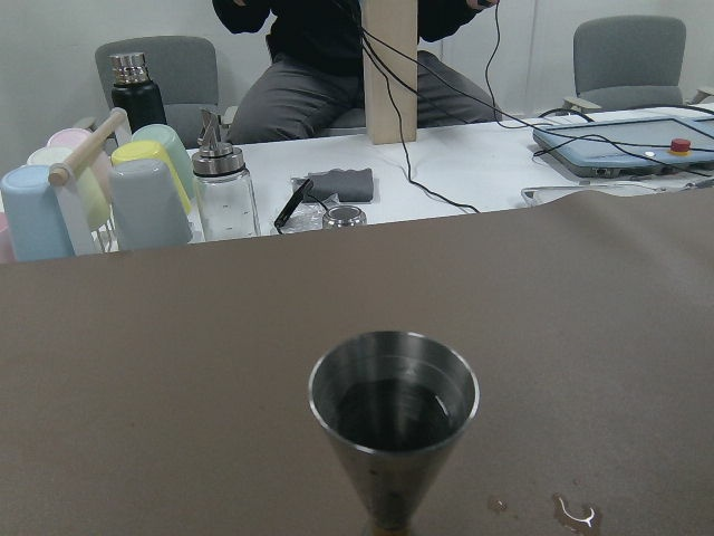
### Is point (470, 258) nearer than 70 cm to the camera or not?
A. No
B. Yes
B

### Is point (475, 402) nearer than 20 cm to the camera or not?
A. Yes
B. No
A

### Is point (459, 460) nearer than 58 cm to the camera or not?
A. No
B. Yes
B

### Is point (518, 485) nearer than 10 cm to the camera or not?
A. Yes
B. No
B

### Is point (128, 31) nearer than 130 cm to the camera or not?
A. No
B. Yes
A

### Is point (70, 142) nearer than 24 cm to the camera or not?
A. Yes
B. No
B

